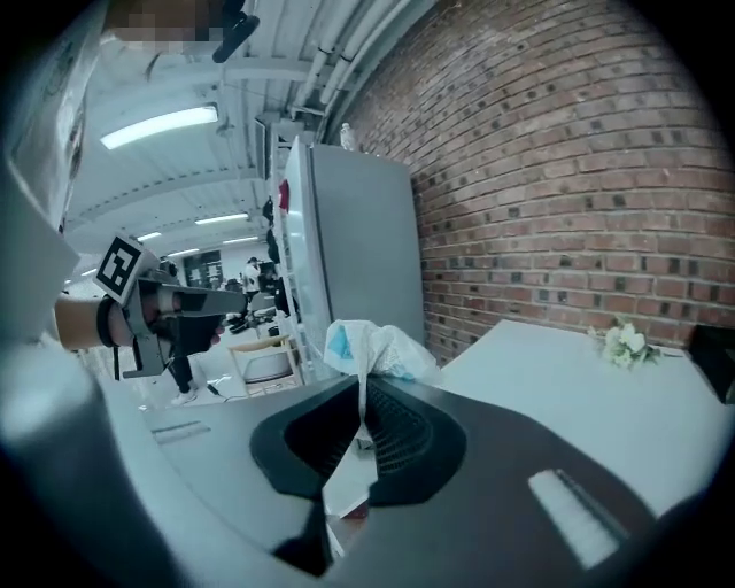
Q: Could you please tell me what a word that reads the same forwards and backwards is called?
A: It is called a palindrome, and "level" is one example.
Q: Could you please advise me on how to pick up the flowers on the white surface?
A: Grip them gently by the stems or base so that the white petals aren't crushed.
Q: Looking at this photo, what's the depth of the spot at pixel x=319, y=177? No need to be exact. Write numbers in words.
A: five hundred sixty-one millimetres
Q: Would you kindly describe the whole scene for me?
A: This is a wide, round-edged view of an indoor space with a red-brown brick wall on the right and a tall grey cabinet-like unit in the middle. White flowers rest on a white surface near the wall, and a hand-held device with a black-and-white square marker is on the left. Further back, there are bright ceiling lights and at least one person.
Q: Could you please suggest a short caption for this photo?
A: Gripper's view beside a brick wall
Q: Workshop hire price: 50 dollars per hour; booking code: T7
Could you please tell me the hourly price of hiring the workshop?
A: 50 dollars per hour
